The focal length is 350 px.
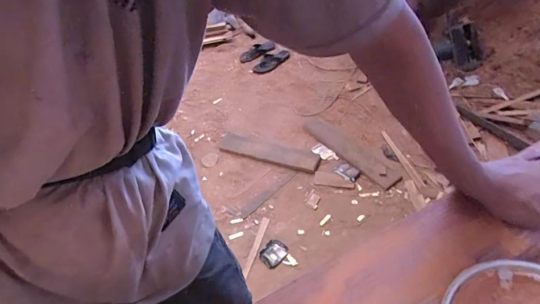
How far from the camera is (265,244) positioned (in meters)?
1.407

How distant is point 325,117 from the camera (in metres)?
1.912

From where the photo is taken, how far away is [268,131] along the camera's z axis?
1897 millimetres

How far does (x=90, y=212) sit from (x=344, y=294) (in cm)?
29.6

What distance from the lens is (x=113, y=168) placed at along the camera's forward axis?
40.5 cm

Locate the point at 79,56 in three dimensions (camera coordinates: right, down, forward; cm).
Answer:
(-12.8, -6.4, 23.5)

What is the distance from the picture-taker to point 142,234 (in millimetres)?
452

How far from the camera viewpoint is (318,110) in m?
1.973

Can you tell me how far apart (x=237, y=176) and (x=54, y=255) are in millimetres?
1259

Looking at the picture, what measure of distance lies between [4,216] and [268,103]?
5.827 feet

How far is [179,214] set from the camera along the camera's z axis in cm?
52.8

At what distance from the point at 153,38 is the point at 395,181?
1.413 m

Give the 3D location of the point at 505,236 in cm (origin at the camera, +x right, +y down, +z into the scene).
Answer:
(28.3, 10.1, 42.0)

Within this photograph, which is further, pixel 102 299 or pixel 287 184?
pixel 287 184

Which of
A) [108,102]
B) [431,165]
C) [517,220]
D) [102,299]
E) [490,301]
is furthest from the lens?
[431,165]

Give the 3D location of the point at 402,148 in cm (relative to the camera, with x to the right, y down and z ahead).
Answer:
(61.7, -1.7, 162.5)

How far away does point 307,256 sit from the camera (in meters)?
1.344

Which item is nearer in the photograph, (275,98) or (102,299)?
(102,299)

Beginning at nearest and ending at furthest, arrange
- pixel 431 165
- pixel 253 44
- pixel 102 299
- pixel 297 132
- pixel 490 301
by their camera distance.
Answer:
1. pixel 490 301
2. pixel 102 299
3. pixel 431 165
4. pixel 297 132
5. pixel 253 44

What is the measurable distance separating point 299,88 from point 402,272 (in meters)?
1.778

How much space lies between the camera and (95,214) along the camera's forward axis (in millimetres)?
399

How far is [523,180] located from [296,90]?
68.33 inches

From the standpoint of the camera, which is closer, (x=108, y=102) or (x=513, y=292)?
(x=108, y=102)
